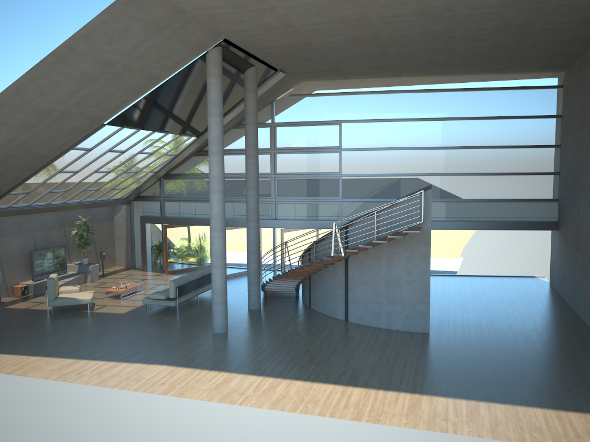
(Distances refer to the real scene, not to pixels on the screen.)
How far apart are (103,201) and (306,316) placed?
9.79 metres

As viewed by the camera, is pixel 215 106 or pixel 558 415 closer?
pixel 558 415

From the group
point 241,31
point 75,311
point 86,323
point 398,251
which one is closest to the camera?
point 241,31

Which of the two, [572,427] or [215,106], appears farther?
[215,106]

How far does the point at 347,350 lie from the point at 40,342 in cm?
723

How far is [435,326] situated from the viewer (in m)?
13.1

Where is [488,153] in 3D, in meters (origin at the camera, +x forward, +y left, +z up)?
(17.17, -6.51, 2.26)

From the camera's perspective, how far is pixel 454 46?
13.0 meters

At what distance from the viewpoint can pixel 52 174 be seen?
47.6 ft

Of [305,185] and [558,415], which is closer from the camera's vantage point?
[558,415]

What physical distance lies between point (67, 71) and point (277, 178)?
30.9 ft

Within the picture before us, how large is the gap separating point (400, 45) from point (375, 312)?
6.77m

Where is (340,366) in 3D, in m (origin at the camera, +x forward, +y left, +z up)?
(10.42, -0.92, -2.97)

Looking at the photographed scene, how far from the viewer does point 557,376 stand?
9.82 m

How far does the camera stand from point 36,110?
10.8 meters

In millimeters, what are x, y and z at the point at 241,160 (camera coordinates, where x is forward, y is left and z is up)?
(18923, 1974, 2230)

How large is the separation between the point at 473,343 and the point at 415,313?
151cm

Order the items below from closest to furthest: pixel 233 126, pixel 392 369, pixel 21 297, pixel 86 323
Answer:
1. pixel 392 369
2. pixel 86 323
3. pixel 21 297
4. pixel 233 126

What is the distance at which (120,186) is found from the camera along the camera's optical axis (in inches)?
743

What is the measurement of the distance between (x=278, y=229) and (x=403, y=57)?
22887 mm

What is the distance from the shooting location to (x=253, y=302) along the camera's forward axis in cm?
1487

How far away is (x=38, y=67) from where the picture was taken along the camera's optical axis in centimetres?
942

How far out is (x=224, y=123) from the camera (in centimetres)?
1763
